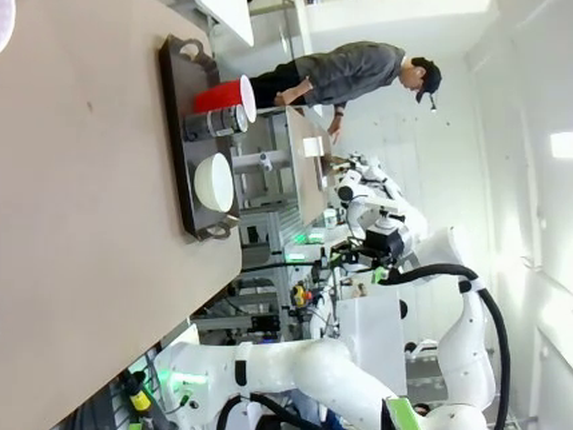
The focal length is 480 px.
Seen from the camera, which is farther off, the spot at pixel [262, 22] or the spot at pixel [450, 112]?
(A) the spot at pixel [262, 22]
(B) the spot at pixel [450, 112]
(B)
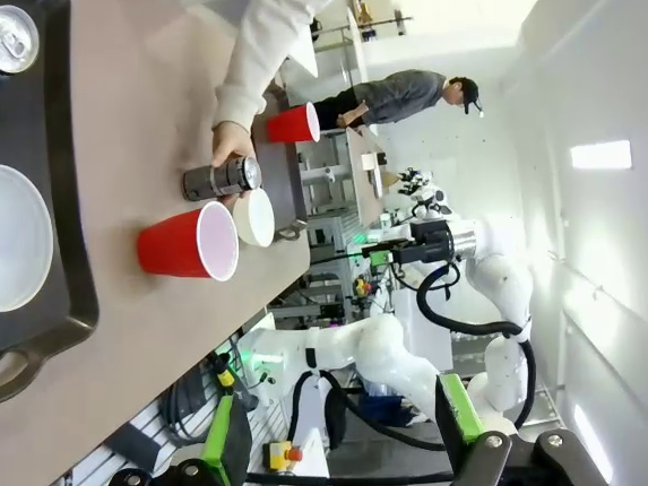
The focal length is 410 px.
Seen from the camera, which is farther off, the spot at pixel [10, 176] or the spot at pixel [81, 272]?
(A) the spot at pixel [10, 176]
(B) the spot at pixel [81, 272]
(B)
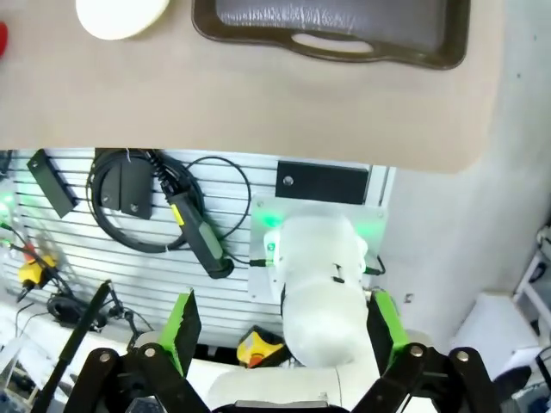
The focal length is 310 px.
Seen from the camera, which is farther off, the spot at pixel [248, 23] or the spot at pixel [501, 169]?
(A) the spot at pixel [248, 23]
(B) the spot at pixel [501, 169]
(B)
